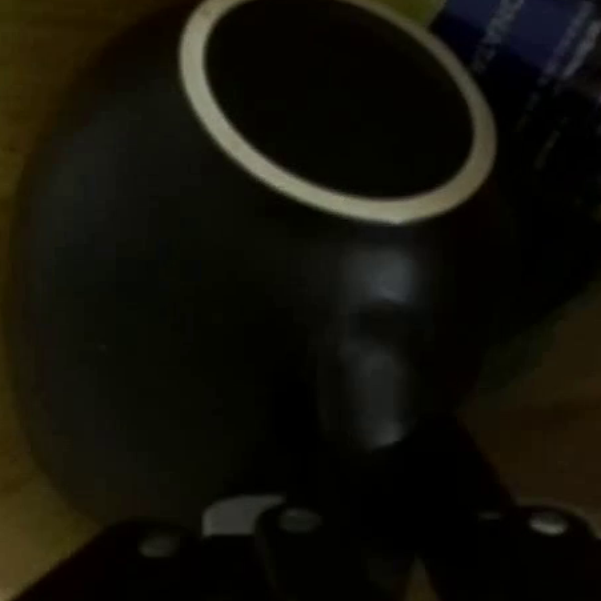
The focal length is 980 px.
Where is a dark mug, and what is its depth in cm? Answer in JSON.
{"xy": [260, 228], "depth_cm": 16.0}
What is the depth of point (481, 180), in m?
0.169
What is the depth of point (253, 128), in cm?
16.6
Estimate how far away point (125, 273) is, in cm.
17.0
